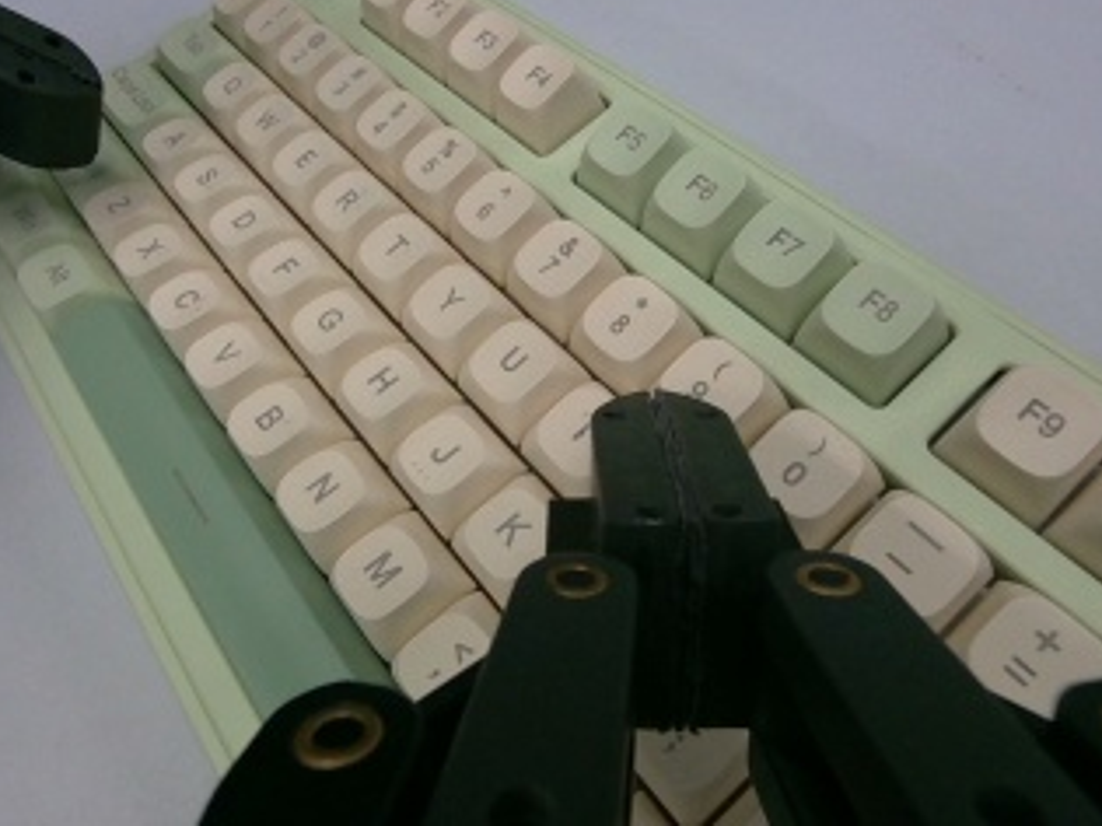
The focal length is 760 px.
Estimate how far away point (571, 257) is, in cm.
13.7
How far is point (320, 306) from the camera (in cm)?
14.6
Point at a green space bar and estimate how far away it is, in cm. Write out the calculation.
Pixel: (292, 642)
Endpoints: (161, 538), (251, 478)
Span in the image = √((251 − 161)² + (538 − 478)²) = 108 px
True span ≈ 1.8 cm
Depth = focal length × true span ÷ span in the image = 760 × 1.8 ÷ 108 = 12.7 cm
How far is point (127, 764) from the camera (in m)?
0.137
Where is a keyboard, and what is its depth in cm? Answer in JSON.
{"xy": [404, 239], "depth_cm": 15.0}
